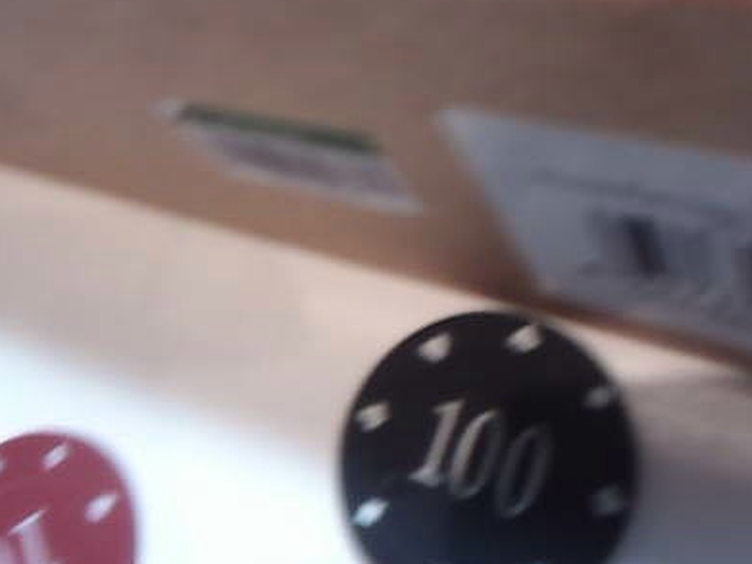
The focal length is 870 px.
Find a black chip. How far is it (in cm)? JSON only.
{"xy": [489, 455], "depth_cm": 10.8}
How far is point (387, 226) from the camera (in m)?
0.105
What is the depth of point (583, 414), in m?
0.107
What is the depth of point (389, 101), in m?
0.074
